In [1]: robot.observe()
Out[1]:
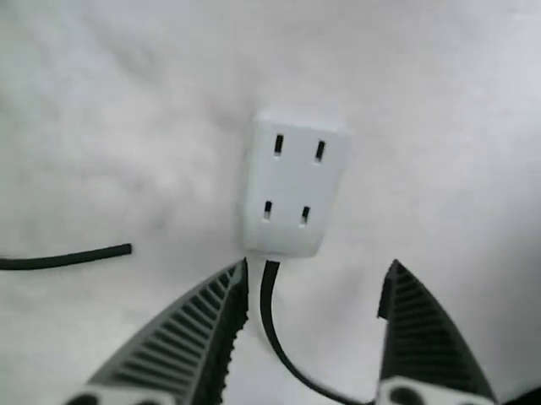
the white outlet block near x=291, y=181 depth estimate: 130 millimetres
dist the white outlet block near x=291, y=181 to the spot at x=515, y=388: 164 millimetres
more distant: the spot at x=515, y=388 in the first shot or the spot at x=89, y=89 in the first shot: the spot at x=515, y=388 in the first shot
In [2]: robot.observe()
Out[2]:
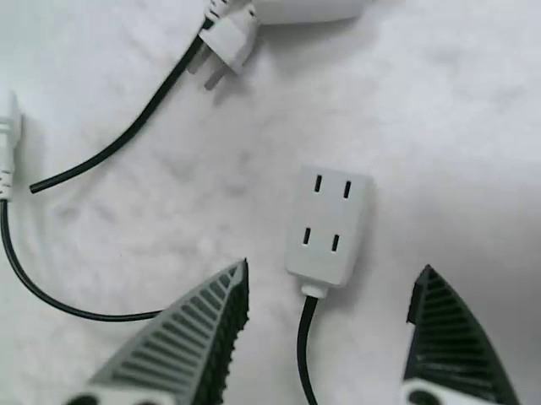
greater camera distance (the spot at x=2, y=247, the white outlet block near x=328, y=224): the spot at x=2, y=247
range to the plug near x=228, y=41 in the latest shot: 177 millimetres
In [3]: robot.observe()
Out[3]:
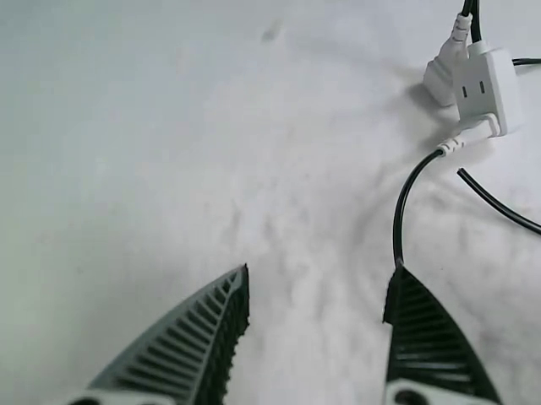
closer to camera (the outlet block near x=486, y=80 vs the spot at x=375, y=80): the outlet block near x=486, y=80
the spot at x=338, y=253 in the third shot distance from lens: 216 millimetres
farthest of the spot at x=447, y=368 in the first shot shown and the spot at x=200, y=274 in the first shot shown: the spot at x=200, y=274 in the first shot shown
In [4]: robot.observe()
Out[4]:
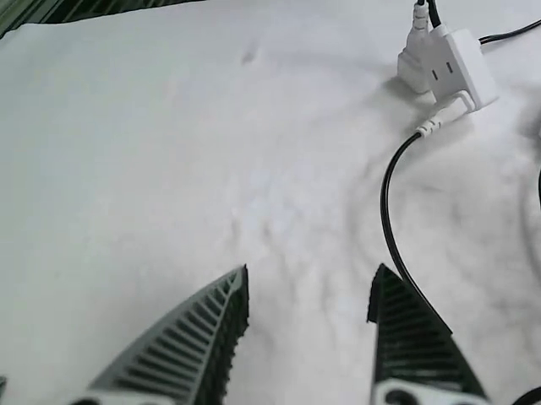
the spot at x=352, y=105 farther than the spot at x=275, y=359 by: 91 millimetres
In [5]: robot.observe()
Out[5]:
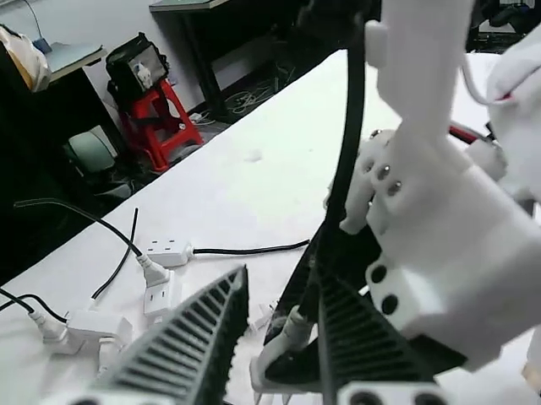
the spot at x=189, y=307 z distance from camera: 104 millimetres
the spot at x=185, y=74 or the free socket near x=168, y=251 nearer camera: the free socket near x=168, y=251
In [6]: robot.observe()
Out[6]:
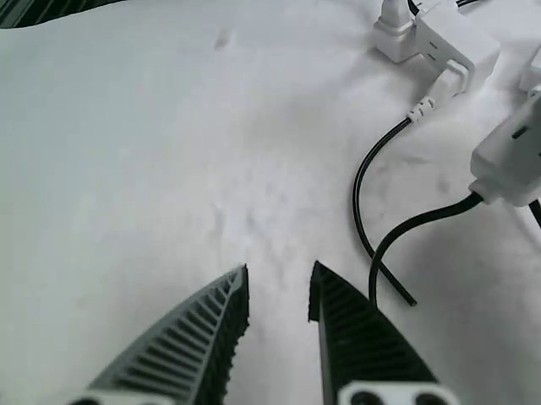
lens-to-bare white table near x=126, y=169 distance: 285 millimetres
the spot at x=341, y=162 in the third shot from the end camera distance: 255 millimetres
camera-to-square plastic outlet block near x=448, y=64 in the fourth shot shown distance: 232 millimetres
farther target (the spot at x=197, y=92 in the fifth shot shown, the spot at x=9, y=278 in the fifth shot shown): the spot at x=197, y=92 in the fifth shot shown
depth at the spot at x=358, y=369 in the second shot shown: 169 millimetres
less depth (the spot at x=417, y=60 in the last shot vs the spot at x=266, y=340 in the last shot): the spot at x=266, y=340 in the last shot
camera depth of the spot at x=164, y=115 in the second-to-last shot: 2196 millimetres
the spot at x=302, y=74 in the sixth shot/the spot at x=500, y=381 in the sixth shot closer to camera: the spot at x=500, y=381 in the sixth shot
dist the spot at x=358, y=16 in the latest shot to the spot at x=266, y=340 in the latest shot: 253 millimetres
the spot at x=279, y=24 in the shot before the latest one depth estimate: 2674 millimetres
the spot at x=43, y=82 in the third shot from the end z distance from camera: 413 millimetres
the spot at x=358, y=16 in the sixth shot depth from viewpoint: 302 millimetres
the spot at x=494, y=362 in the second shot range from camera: 85 millimetres
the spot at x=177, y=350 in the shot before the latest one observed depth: 89 millimetres
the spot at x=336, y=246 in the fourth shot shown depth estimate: 221 millimetres
